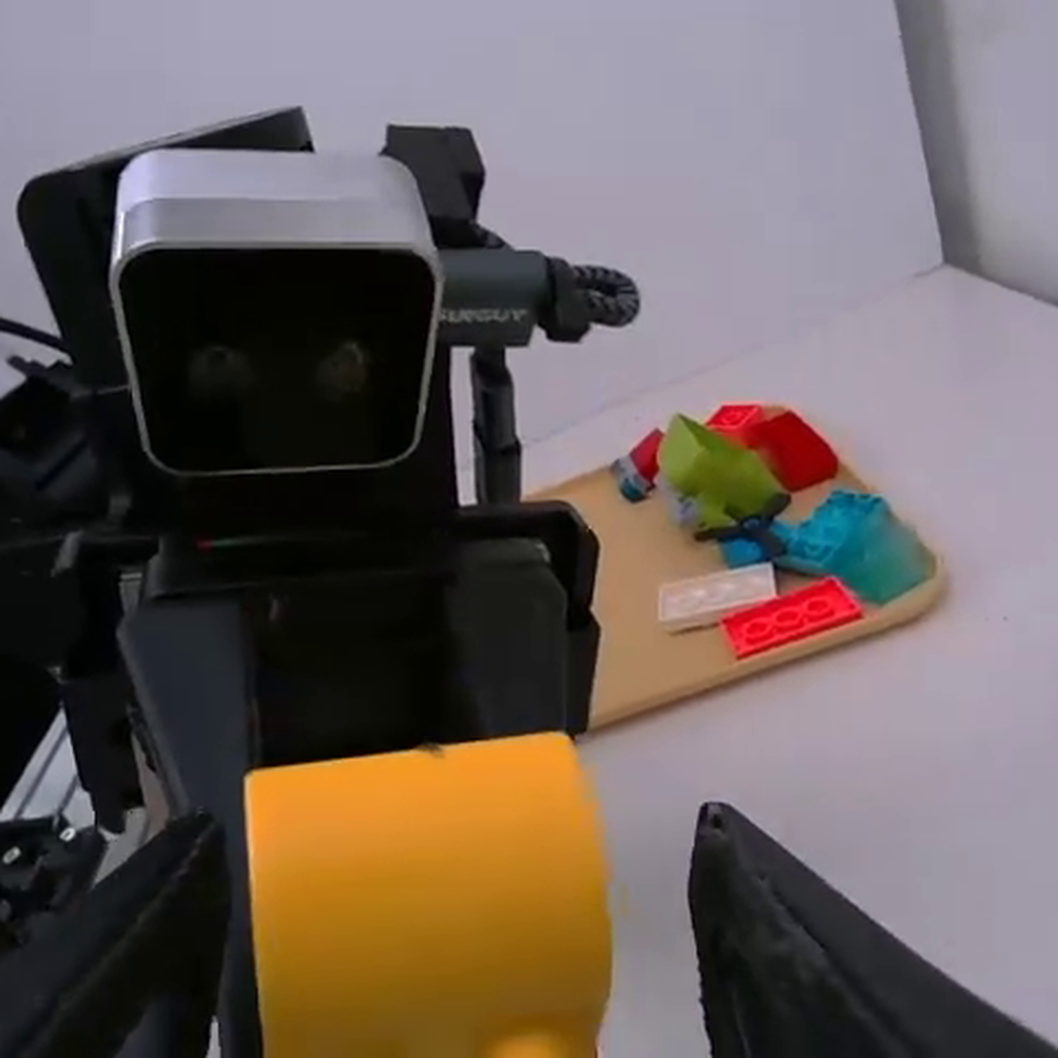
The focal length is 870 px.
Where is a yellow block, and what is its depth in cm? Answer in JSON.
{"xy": [430, 904], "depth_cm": 7.7}
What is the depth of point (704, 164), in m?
0.681
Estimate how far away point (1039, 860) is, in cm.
30.4
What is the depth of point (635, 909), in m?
0.357
